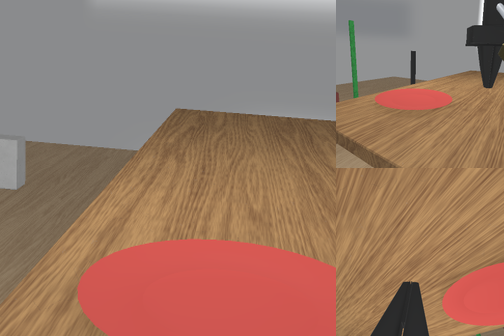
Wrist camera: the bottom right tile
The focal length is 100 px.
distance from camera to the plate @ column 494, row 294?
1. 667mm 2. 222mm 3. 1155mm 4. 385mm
2

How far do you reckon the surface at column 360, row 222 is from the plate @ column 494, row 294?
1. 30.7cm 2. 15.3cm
1

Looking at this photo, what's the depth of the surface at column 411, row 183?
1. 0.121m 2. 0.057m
1

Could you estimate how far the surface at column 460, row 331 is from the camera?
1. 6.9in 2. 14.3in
2

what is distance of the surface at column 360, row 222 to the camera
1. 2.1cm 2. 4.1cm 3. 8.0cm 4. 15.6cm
4

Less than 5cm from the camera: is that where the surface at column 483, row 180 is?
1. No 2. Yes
1

